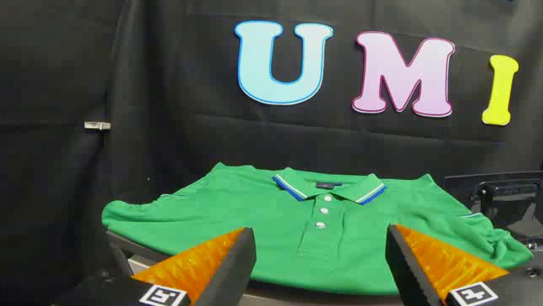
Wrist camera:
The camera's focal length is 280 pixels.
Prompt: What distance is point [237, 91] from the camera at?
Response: Close to 89 centimetres.

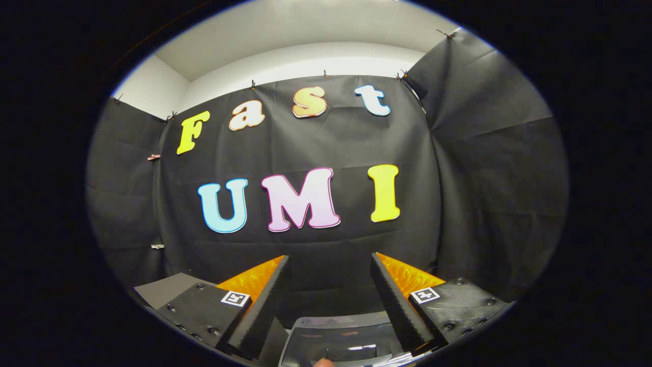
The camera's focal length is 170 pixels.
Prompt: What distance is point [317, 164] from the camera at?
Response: Close to 79 centimetres.

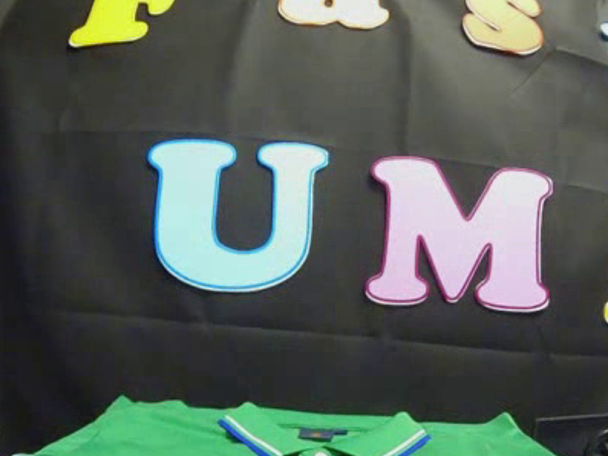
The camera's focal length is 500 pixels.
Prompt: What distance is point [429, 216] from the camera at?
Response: Close to 92 centimetres.

